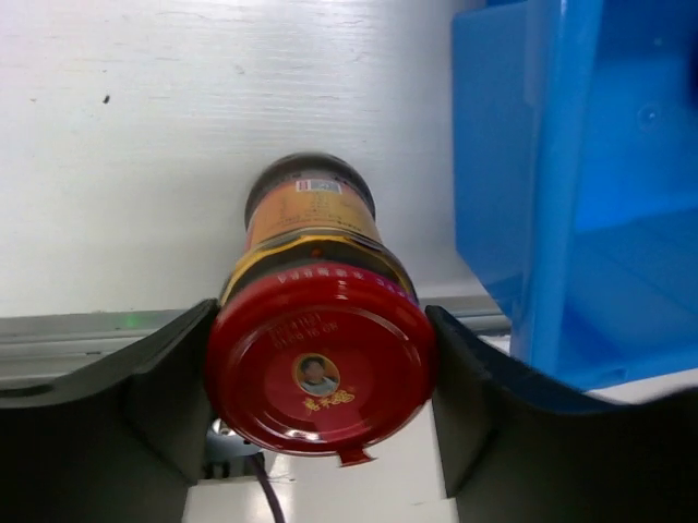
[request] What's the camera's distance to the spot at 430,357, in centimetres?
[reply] 11.0 centimetres
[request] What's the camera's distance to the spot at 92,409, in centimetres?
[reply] 6.4 centimetres
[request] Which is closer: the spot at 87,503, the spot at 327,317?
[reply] the spot at 87,503
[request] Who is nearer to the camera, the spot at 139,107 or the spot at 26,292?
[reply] the spot at 139,107
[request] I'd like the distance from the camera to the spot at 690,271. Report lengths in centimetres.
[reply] 21.4 centimetres
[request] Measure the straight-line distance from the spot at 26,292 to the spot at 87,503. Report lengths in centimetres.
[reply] 22.6 centimetres
